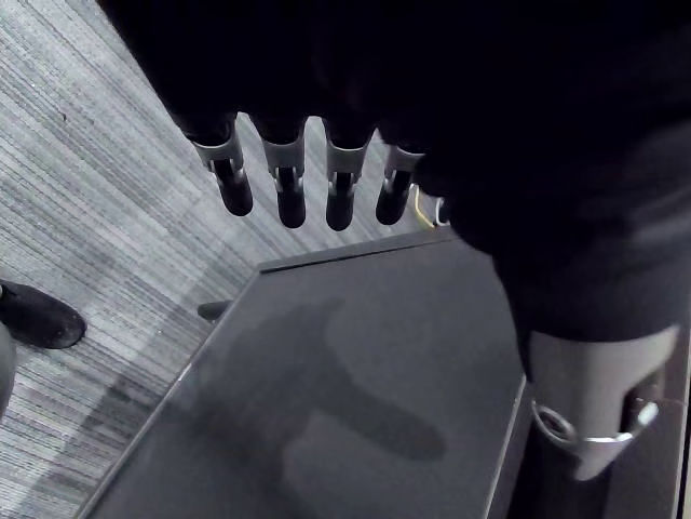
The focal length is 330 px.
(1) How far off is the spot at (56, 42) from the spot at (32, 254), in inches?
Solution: Roughly 12.0 in.
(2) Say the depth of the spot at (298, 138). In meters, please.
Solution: Roughly 0.123 m.
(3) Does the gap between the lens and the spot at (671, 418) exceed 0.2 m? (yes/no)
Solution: No.
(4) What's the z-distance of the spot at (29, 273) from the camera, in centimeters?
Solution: Roughly 43.8 cm.
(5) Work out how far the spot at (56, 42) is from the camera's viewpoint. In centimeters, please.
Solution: Roughly 45.5 cm.
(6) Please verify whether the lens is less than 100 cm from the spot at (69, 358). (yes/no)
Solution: Yes.
